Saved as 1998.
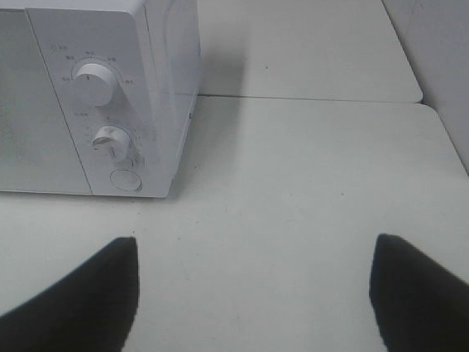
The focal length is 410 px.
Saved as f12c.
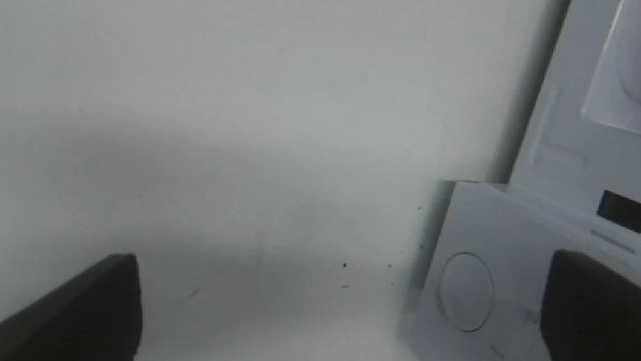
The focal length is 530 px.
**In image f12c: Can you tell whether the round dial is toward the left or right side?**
right

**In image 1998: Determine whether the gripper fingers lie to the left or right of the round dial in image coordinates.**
right

